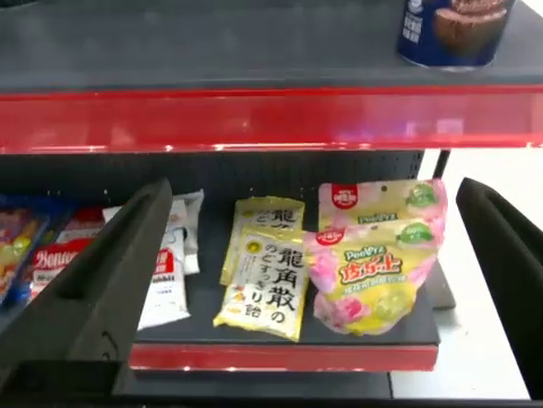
distance the spot at (59, 204) and the dark blue can at (454, 28)
29.4 inches
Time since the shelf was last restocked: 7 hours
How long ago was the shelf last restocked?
The shelf was last restocked 7 hours ago.
distance from camera to the spot at (221, 42)?
11.2 inches
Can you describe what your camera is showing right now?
Packaged sweets and snacks in bags sit on a dark shelf with red edging, with part of a dark blue can on the shelf above and black gripper fingers on either side.
Tell me whether the spot at (283, 81) is closer to the camera than the spot at (367, 177).
Yes
Please identify which of the spot at (347, 390) and the dark blue can at (454, 28) is nearest the camera.
The dark blue can at (454, 28)
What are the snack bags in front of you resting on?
They are resting on a dark grey shelf with a red front edge.
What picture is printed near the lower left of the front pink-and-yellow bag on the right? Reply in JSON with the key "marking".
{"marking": "pink flower"}
